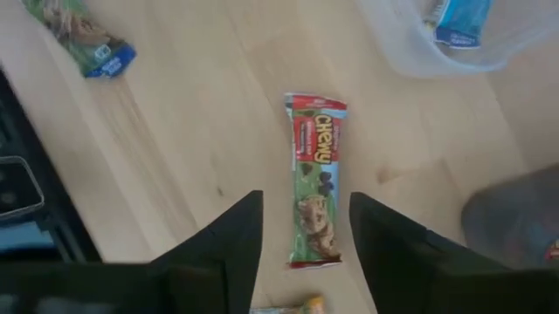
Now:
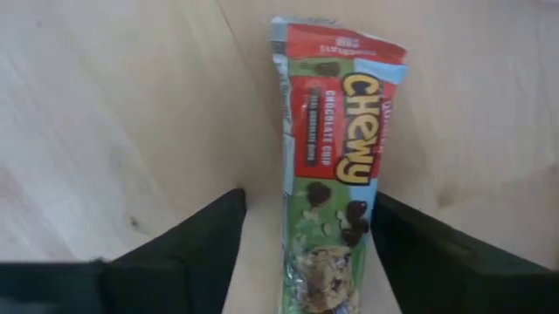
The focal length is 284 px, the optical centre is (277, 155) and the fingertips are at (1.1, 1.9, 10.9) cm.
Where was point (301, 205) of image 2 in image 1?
[299, 174]
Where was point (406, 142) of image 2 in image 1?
[356, 150]
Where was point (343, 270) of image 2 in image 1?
[322, 209]
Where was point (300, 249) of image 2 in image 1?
[300, 197]
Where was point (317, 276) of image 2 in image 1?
[309, 211]
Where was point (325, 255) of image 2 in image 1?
[312, 200]
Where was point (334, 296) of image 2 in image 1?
[319, 225]
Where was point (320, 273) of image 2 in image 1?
[310, 210]
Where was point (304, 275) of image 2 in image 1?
[302, 211]
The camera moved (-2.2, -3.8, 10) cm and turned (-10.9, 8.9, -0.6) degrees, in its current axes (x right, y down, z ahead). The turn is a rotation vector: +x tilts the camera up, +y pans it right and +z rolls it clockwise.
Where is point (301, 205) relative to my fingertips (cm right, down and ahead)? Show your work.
Same point in image 1: (299, 174)
Lens distortion: small
Corrected for the turn = (299, 174) rotated by (10.9, -8.9, 0.6) degrees = (255, 120)
Parallax in y = 120 − 205 = -85 px
Pixels from centre = 120 − 155 = -35 px
Depth = (focal length × move down − pixels from centre × move ahead) / parallax = (284 × (-3.8) − (-35) × 10) / (-85) = (-1079.2 − (-350)) / (-85) = -729.2 / (-85) = 8.6 cm
Right of the camera = (x − centre x) × depth / focal length = (301 − 277) × 8.6 / 284 = 0.7 cm
Down from the camera = (y − centre y) × depth / focal length = (205 − 155) × 8.6 / 284 = 1.5 cm
Offset = (right, down, depth) − fingertips = (0.7, 1.5, 8.6) − (1.1, 1.9, 10.9) = (-0.4, -0.4, -2.3) cm
Would the fingertips close on that exact spot? maybe
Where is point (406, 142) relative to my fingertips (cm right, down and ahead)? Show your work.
Same point in image 1: (356, 150)
Lens distortion: small
Corrected for the turn = (356, 150) rotated by (10.9, -8.9, 0.6) degrees = (311, 97)
Parallax in x = 311 − 406 = -95 px
Pixels from centre = 311 − 277 = 34 px
Depth = (focal length × move right − pixels from centre × move ahead) / parallax = (284 × (-2.2) − 34 × 10) / (-95) = (-624.8 − 340) / (-95) = -964.8 / (-95) = 10.2 cm
Right of the camera = (x − centre x) × depth / focal length = (406 − 277) × 10.2 / 284 = 4.6 cm
Down from the camera = (y − centre y) × depth / focal length = (142 − 155) × 10.2 / 284 = -0.5 cm
Offset = (right, down, depth) − fingertips = (4.6, -0.5, 10.2) − (1.1, 1.9, 10.9) = (3.5, -2.4, -0.7) cm
Would the fingertips close on that exact spot? no
